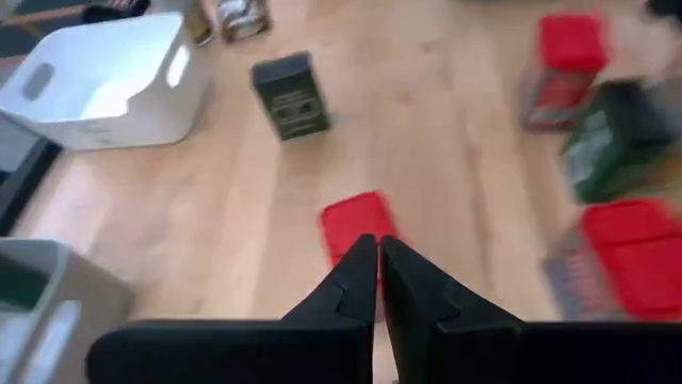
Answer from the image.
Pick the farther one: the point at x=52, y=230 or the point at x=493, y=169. The point at x=52, y=230
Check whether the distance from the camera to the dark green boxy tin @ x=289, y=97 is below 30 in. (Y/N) Y
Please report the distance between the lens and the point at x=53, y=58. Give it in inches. About 16.9 in
